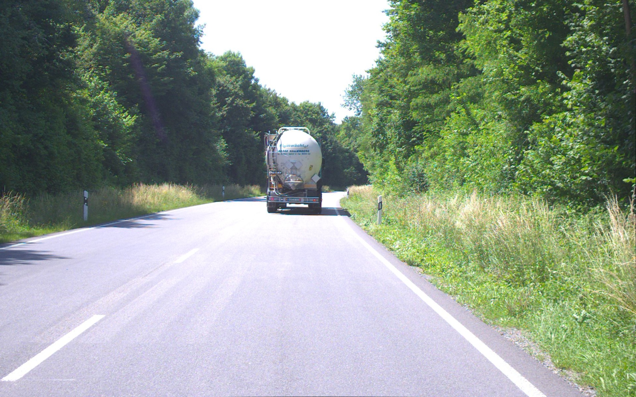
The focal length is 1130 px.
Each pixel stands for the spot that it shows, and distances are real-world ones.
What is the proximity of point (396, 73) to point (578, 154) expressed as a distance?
137 feet

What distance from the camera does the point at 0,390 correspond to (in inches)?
321

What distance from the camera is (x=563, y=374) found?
30.4 feet

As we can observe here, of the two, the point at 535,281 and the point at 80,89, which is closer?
the point at 535,281

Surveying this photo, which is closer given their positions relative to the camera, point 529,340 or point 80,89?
point 529,340

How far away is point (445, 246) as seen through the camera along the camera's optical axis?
2341cm

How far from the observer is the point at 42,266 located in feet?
62.2

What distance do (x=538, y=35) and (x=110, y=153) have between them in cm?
3239

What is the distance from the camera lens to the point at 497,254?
18.3 meters

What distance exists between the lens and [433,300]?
1452 centimetres

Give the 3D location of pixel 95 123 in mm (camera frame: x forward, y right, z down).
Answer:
(56986, -11063, -3549)

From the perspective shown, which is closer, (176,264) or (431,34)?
(176,264)

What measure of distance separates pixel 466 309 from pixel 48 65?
3827cm

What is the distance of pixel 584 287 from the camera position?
1360cm

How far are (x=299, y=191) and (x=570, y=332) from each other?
1546 inches

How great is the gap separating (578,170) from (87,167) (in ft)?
115

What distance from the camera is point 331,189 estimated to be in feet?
170

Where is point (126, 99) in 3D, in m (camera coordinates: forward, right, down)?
(74.16, -12.38, -6.18)

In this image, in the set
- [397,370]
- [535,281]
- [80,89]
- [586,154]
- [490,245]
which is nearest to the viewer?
[397,370]

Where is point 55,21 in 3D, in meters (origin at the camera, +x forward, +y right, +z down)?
(46.99, -10.79, -7.14)

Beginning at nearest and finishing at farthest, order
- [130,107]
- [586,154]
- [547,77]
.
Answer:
[586,154], [547,77], [130,107]

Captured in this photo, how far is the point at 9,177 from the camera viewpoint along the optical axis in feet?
135

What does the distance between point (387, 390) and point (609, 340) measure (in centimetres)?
281
